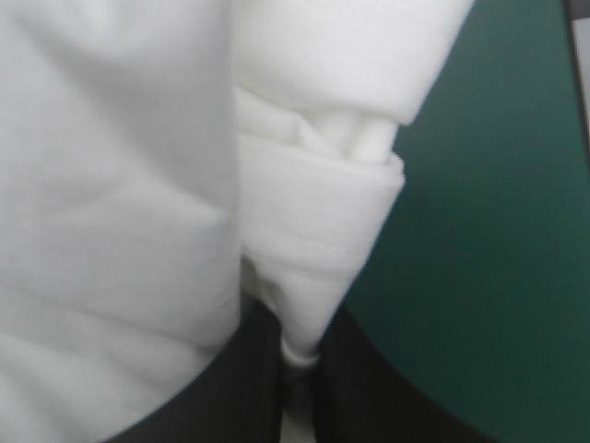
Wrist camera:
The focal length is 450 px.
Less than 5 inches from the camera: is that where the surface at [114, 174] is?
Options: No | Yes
Yes
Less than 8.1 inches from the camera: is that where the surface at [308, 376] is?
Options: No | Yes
Yes
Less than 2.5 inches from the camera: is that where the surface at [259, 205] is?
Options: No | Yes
No
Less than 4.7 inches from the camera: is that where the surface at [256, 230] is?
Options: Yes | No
Yes
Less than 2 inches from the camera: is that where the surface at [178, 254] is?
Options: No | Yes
No
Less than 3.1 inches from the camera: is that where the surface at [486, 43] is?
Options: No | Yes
No
